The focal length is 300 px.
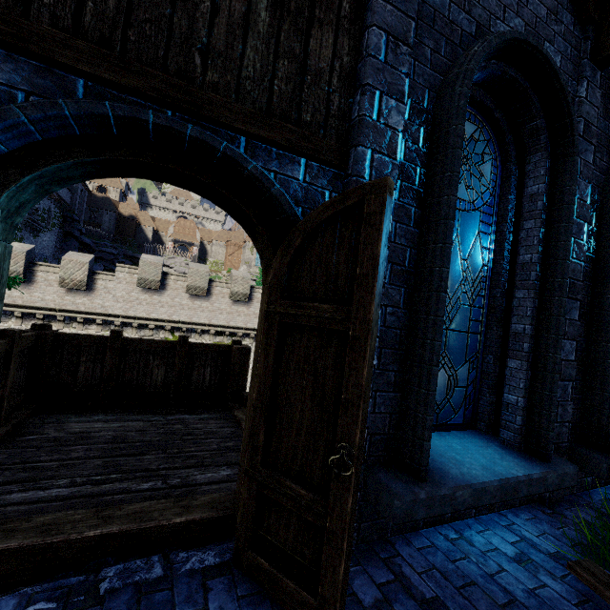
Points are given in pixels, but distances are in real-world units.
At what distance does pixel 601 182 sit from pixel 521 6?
2.37 metres

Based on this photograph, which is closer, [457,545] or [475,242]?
[457,545]

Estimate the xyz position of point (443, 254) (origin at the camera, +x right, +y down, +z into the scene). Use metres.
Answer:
(1.13, -0.42, 2.48)

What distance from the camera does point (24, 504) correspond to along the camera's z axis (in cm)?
248

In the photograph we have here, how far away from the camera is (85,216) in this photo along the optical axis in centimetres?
5238

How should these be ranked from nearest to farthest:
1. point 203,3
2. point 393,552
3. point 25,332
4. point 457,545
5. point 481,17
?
1. point 203,3
2. point 393,552
3. point 457,545
4. point 481,17
5. point 25,332

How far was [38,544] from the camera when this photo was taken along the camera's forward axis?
2039 millimetres

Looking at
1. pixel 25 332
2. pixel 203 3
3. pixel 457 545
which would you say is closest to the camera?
pixel 203 3

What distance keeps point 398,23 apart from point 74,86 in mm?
2450

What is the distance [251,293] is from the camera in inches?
914

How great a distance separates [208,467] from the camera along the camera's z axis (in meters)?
3.39

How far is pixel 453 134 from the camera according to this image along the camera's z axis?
253cm

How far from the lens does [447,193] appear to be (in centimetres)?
251

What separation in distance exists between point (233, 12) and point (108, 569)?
384 centimetres

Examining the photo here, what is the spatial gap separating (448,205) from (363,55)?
4.53 feet

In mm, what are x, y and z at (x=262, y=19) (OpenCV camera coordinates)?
(-301, -2025, 2164)

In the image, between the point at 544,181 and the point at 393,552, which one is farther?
the point at 544,181

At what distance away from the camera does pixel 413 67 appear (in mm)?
2650

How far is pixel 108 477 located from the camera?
2.99 meters

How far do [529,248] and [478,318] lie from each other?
940 millimetres

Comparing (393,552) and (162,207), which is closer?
(393,552)

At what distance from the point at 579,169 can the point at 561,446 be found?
332 cm

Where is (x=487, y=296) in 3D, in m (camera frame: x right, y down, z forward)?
(2.22, -0.10, 3.71)
